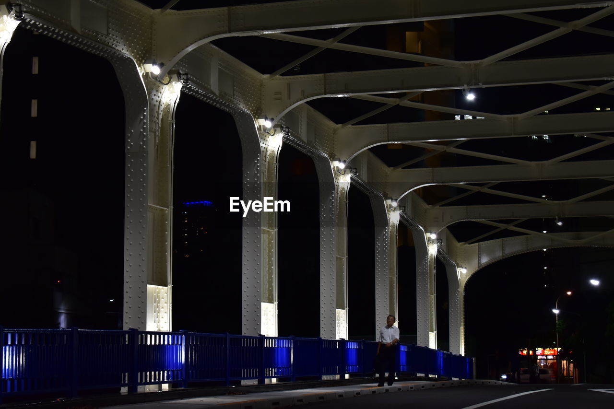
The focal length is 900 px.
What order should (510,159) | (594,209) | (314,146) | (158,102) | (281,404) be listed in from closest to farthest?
1. (281,404)
2. (158,102)
3. (314,146)
4. (510,159)
5. (594,209)

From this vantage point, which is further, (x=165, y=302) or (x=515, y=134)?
(x=515, y=134)

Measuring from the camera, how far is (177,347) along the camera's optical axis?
15359 mm

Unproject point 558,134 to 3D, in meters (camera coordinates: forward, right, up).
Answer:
(27.23, 7.62, 2.14)

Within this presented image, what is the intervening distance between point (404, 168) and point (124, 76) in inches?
844

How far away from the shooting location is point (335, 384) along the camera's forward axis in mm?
22062

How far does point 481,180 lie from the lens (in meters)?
34.6

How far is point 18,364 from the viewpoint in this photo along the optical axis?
11070 mm

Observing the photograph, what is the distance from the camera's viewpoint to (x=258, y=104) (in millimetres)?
23219

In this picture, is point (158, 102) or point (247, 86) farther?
point (247, 86)

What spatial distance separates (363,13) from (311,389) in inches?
303

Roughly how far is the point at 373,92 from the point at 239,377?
878 centimetres

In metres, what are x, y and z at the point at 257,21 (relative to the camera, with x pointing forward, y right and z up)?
(17.91, -0.98, 3.64)

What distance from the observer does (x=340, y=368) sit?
77.5 ft

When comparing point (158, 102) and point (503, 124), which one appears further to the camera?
point (503, 124)

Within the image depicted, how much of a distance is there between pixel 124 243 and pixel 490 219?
99.3ft

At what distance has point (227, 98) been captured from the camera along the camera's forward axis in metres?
21.2

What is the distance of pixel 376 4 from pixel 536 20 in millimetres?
4351

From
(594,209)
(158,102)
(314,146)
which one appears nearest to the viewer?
(158,102)

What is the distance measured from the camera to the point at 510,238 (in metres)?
51.2

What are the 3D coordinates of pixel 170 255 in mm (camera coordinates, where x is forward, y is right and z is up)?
(17203, -2612, -983)

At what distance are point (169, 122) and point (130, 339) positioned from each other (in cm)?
524

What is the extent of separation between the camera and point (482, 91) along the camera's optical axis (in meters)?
29.7
